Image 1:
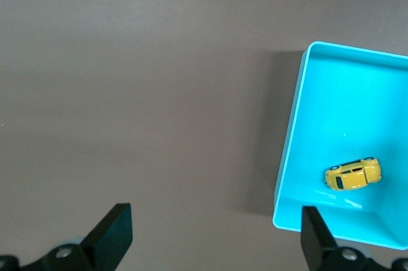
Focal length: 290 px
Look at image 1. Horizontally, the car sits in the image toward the right.
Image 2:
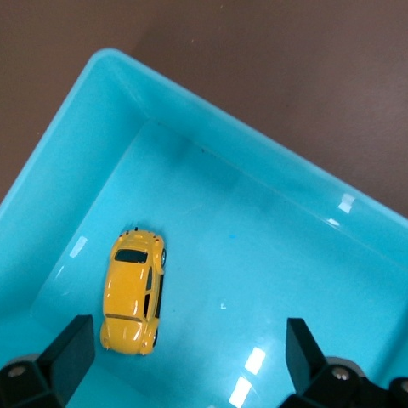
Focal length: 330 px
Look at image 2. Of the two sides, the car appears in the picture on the left.
